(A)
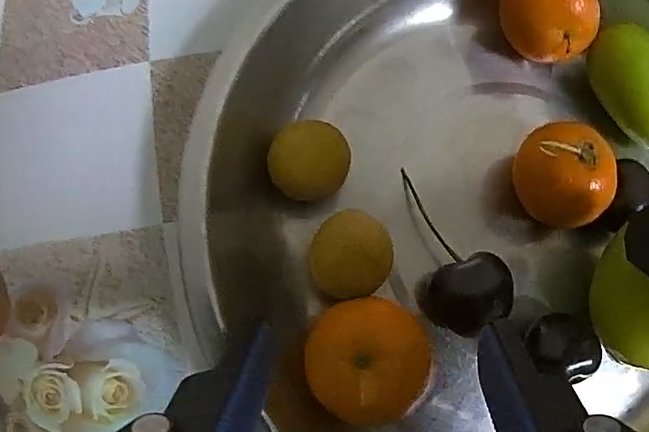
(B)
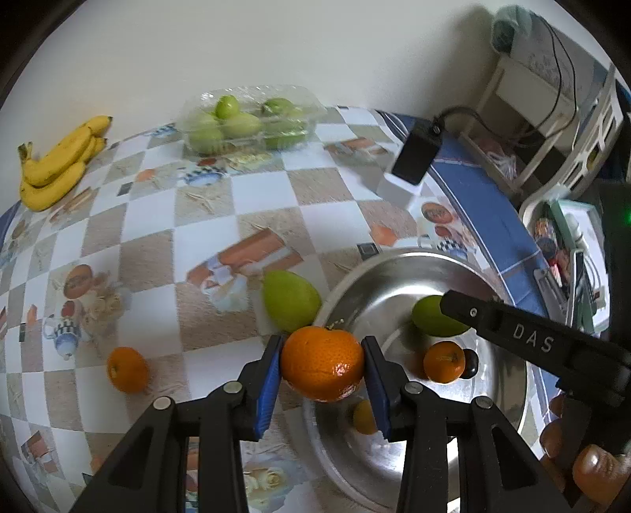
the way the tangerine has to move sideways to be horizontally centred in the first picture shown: left.
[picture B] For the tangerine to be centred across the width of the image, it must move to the left.
